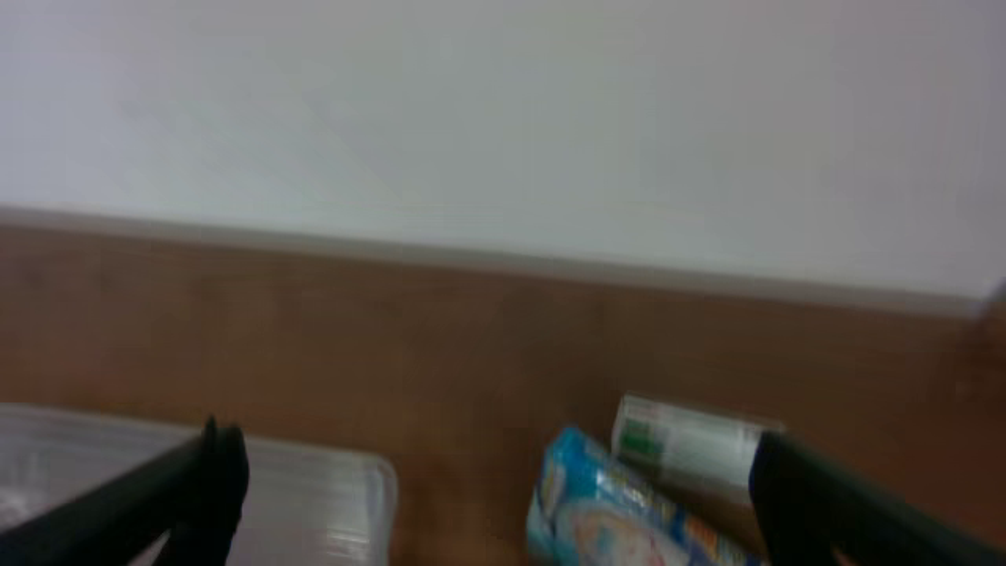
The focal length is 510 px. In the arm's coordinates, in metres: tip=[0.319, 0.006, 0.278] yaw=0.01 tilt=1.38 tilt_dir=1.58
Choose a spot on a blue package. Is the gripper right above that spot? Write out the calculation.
Blue package: at (602, 521)
Going straight down, the gripper lands: below the picture
Error right in the picture ≈ 0.064 m
Error up in the picture ≈ 0.103 m
Picture right, in the arm's axes = (cos(yaw), sin(yaw)) = (cos(0.01), sin(0.01)) = (1.000, 0.010)
Picture up, in the arm's axes = (-sin(yaw), cos(yaw)) = (-0.010, 1.000)
Move = error right · picture right + error up · picture up = 0.064 · (1.000, 0.010) + 0.103 · (-0.010, 1.000) = (0.063, 0.104) m
Target = tip + move = (0.319, 0.006) + (0.063, 0.104) = (0.382, 0.110) m
Length of the move = √(0.063² + 0.104²) = 0.122 m
Lined up (within 0.02 m)? 0.122 ≥ 0.02, so no
